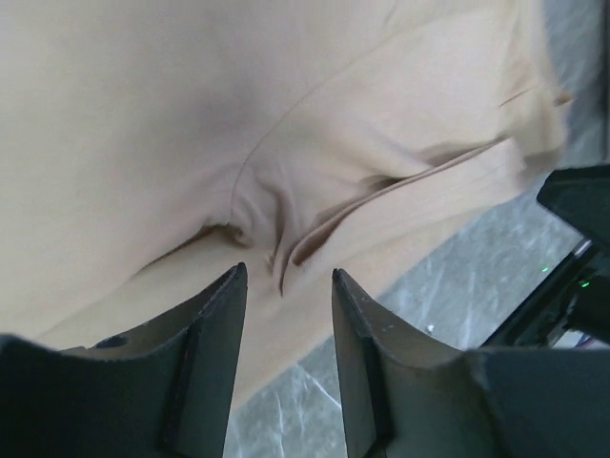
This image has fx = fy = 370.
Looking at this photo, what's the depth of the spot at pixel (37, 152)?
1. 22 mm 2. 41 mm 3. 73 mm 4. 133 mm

4.

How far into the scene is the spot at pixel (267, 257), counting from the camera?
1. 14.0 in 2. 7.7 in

2.

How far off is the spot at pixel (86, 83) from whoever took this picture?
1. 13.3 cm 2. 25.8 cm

1.

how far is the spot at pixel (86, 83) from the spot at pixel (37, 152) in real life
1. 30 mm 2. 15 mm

1.

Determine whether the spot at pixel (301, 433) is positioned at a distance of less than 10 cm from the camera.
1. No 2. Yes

1.

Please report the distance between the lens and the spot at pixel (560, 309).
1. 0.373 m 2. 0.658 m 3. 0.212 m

1.

